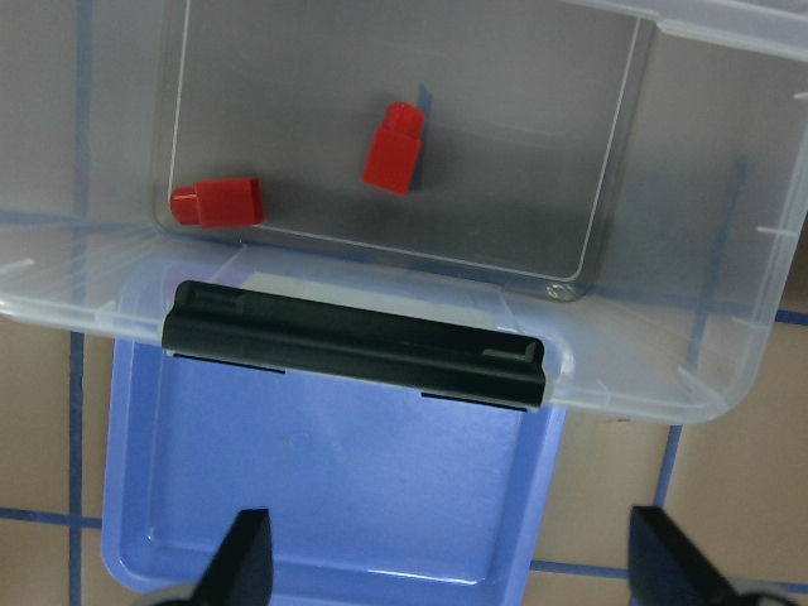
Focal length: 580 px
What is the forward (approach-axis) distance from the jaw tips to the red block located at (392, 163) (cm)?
approximately 23.9 centimetres
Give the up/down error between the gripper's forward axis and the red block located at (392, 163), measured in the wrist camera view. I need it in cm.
up by 12.7 centimetres
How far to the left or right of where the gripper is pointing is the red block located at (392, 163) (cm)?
left by 2.3 centimetres
